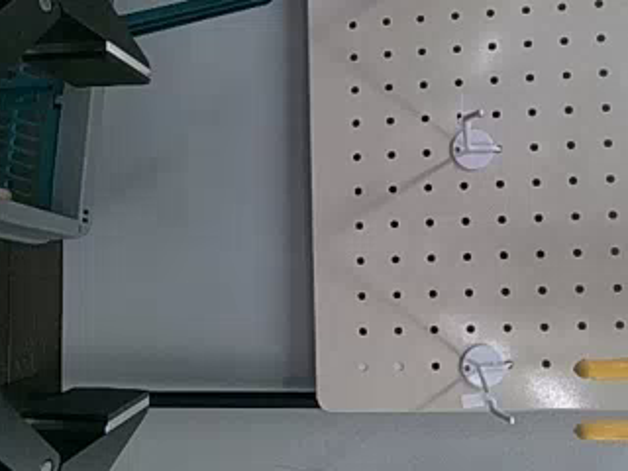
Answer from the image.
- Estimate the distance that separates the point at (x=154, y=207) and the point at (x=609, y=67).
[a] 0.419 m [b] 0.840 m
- [a]
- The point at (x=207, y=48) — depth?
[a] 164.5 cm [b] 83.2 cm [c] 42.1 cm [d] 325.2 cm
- [c]
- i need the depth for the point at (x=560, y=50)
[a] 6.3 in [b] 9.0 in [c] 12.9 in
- [c]
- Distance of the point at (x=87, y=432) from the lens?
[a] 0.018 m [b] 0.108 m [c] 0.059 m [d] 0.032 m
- [b]
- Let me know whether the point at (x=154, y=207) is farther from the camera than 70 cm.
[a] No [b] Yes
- [a]
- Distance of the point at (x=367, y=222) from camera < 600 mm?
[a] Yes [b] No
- [a]
